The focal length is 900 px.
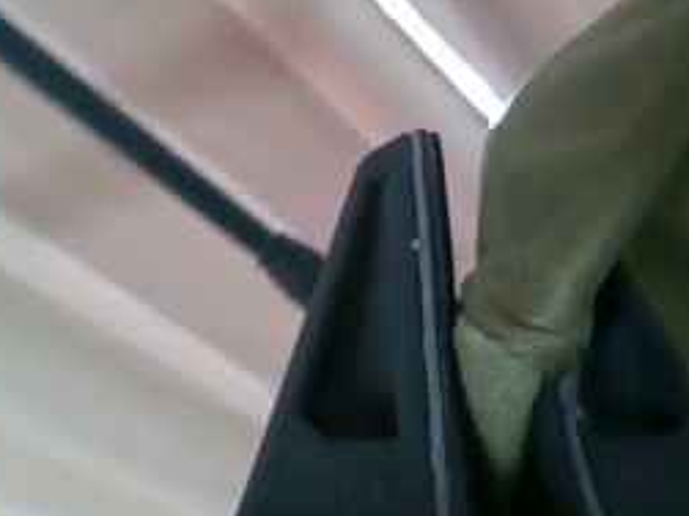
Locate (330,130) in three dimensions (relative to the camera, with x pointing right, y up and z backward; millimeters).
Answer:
(-12, 111, -762)

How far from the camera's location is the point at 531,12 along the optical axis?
0.71 meters

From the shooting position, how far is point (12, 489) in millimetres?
1017

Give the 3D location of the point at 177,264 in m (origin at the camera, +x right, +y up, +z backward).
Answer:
(-0.153, -0.004, -0.831)

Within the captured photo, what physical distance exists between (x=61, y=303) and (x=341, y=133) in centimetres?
30.6

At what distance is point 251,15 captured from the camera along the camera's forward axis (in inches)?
26.63

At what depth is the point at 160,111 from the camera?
0.71 m

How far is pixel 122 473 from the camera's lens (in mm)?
1023

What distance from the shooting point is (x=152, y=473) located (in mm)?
1033

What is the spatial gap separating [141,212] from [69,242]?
2.68 inches

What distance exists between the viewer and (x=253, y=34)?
2.256 feet

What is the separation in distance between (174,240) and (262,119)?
14.8 cm

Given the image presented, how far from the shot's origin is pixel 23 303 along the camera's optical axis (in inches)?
32.77

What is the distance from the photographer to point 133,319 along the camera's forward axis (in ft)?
2.84

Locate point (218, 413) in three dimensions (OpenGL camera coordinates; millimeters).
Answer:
(-137, -166, -989)

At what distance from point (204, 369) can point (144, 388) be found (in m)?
0.07
